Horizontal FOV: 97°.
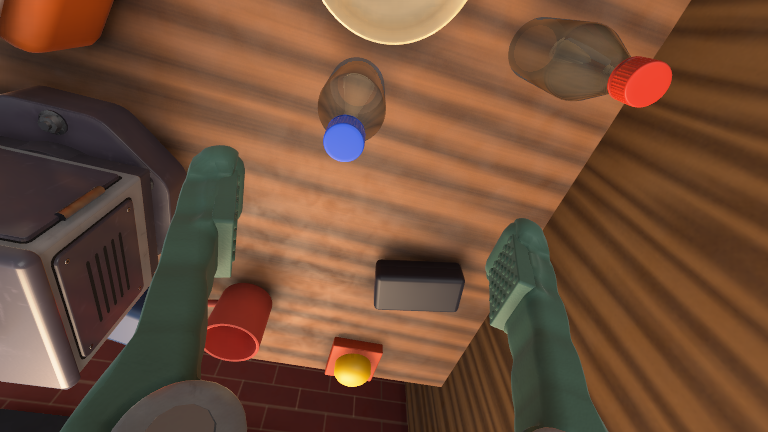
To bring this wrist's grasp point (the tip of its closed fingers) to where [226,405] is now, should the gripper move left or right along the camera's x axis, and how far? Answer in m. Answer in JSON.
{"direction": "left", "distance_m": 0.022}

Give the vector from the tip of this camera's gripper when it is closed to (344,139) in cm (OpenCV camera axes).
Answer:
(-2.4, -5.0, 9.0)

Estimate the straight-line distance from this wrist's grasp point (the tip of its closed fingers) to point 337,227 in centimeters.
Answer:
35.2

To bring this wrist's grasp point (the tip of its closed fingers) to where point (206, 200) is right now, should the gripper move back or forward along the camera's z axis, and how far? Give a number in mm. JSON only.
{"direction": "back", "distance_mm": 40}

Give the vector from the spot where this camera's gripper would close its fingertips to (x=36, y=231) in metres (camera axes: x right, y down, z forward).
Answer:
(-0.263, 0.013, 0.123)

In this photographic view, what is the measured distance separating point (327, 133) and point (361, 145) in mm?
24

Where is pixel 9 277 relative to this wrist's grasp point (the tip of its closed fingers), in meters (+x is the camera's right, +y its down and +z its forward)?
(-0.262, 0.044, 0.104)

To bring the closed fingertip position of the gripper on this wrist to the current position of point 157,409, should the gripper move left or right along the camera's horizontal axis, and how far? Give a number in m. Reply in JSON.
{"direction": "left", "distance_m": 0.030}

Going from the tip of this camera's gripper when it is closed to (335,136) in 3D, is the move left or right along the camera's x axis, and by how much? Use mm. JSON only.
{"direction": "left", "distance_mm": 29}

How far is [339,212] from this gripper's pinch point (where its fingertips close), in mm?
338

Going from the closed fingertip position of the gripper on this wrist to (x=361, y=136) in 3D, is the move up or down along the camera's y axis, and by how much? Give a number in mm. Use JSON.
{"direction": "up", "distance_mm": 52}

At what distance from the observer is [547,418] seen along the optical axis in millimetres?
72

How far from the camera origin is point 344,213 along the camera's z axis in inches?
18.49

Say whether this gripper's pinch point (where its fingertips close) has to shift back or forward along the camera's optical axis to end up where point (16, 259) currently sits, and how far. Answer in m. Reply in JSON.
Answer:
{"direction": "forward", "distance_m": 0.101}

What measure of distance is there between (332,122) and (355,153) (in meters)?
0.026

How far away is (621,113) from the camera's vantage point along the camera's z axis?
0.632 meters

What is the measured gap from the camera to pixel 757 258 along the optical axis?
38.8 centimetres

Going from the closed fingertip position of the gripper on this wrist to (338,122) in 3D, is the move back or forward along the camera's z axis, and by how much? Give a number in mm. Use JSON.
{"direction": "forward", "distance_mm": 87}

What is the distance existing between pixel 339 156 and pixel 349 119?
0.026 meters

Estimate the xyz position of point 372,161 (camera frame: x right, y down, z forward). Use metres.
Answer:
(-0.015, -0.069, 0.428)
